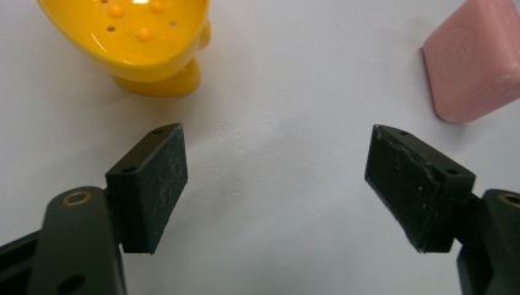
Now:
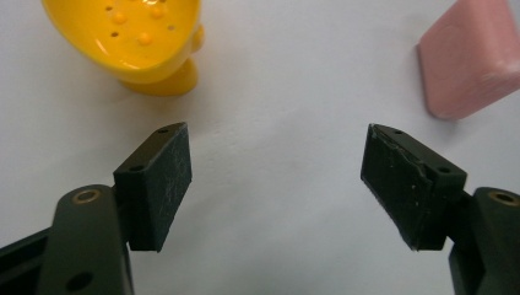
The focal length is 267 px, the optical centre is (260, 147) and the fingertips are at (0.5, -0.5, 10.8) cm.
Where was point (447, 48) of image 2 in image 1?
[456, 50]
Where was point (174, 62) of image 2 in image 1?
[179, 59]
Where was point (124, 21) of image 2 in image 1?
[121, 15]
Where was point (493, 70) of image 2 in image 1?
[507, 73]
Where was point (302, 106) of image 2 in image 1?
[309, 108]
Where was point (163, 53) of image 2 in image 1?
[164, 50]
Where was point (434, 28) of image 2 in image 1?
[440, 31]
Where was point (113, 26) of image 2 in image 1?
[109, 20]
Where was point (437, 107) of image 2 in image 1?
[445, 110]
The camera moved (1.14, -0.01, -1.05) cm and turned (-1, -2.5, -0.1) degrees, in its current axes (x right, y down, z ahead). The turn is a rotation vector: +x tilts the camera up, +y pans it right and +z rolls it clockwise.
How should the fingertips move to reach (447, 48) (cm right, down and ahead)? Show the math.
Match in image 1: (456, 50)
Lens distortion: small
Without the rotation = (456, 50) rotated by (1, 2.5, 0.1) degrees = (476, 42)
Disparity in x = 476 - 447 = 29 px
Pixels from centre = 476 - 260 = 216 px
Depth = (focal length × move right - pixels from centre × move ahead) / disparity = (267 × 1.14 - 216 × (-1.05)) / 29 = (304.38 - (-226.8)) / 29 = 531.18 / 29 = 18.3 cm
Right of the camera ≈ 13.0 cm
Down from the camera ≈ -6.9 cm
From the fingertips = (right, down, depth) - fingertips = (13.0, -6.9, 18.3) - (0.5, -0.5, 10.8) = (12.5, -6.4, 7.5) cm
Would closing now pinch that exact spot? no
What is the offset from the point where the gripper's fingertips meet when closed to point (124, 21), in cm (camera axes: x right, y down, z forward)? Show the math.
Match in image 1: (121, 15)
Lens distortion: small
Without the rotation = (121, 15) rotated by (1, 2.5, 0.1) degrees = (135, 12)
Disparity in x = 135 - 124 = 11 px
Pixels from centre = 135 - 260 = -125 px
Depth = (focal length × move right - pixels from centre × move ahead) / disparity = (267 × 1.14 - (-125) × (-1.05)) / 11 = (304.38 - 131.25) / 11 = 173.13 / 11 = 15.7 cm
Right of the camera = (x - centre x) × depth / focal length = (124 - 260) × 15.7 / 267 = -8.0 cm
Down from the camera = (y - centre y) × depth / focal length = (21 - 147) × 15.7 / 267 = -7.4 cm
From the fingertips = (right, down, depth) - fingertips = (-8.0, -7.4, 15.7) - (0.5, -0.5, 10.8) = (-8.5, -6.9, 4.9) cm
Would closing now pinch that exact spot? no
